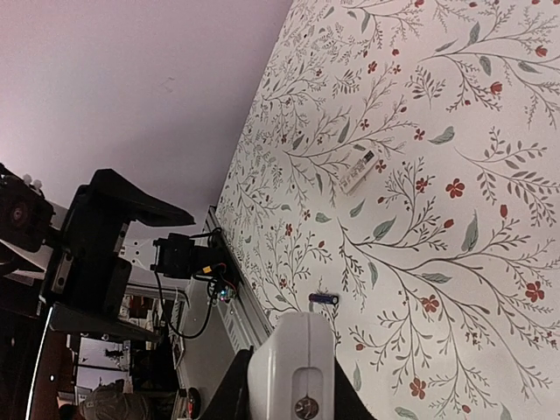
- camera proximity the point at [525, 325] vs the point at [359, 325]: point at [525, 325]
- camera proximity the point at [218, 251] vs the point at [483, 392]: point at [483, 392]
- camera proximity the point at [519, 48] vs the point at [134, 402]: point at [519, 48]
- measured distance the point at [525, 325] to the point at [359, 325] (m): 0.164
